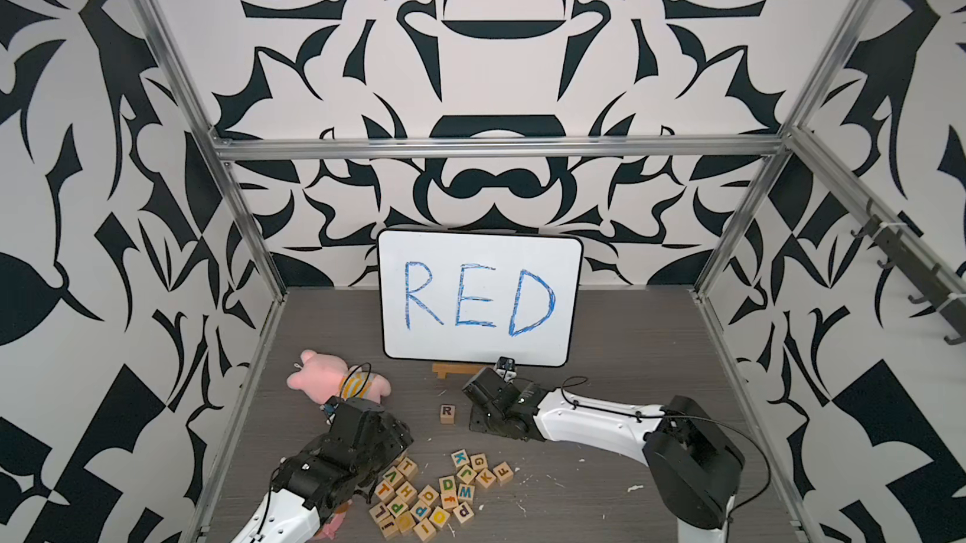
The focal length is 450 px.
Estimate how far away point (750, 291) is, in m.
1.072
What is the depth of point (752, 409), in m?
1.058
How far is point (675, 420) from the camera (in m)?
0.545
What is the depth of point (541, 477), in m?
0.902
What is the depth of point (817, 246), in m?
0.870
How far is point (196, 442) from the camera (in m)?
0.918
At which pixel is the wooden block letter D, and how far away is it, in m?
(448, 485), 0.862 m
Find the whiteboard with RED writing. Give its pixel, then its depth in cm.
(447, 296), 95.5 cm
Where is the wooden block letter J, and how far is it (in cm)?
(466, 474), 87.6 cm
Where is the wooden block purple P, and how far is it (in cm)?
(463, 512), 83.0 cm
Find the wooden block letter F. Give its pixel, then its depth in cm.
(503, 471), 87.8 cm
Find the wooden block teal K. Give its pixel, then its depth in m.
(460, 457), 0.899 m
